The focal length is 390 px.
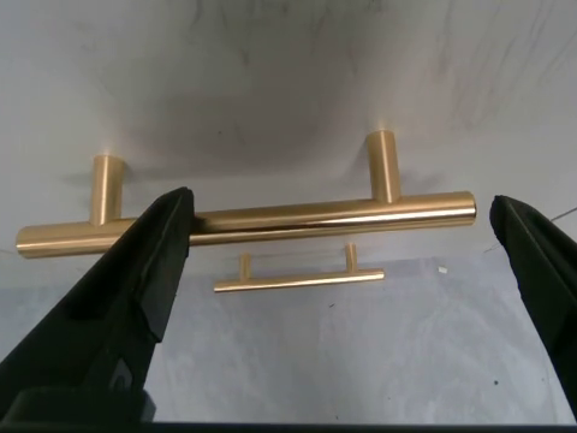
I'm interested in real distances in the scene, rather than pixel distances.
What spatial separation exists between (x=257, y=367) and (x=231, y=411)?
2.45 inches

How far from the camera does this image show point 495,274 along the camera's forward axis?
492 millimetres

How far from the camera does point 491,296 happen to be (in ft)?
1.598

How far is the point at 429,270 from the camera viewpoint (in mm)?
504

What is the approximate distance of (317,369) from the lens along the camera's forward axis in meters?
0.497

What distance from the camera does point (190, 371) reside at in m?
0.517

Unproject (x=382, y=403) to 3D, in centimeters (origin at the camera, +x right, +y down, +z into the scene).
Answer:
(11.6, 23.1, 47.9)

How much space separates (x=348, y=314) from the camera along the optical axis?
50.6 centimetres

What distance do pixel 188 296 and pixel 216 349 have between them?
0.261ft

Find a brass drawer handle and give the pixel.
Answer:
(293, 221)

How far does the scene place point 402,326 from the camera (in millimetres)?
494

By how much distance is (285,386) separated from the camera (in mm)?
498

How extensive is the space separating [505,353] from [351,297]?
0.201 m

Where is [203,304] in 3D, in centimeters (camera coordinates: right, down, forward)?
(-11.2, 11.8, 53.3)

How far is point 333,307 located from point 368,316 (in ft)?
0.152
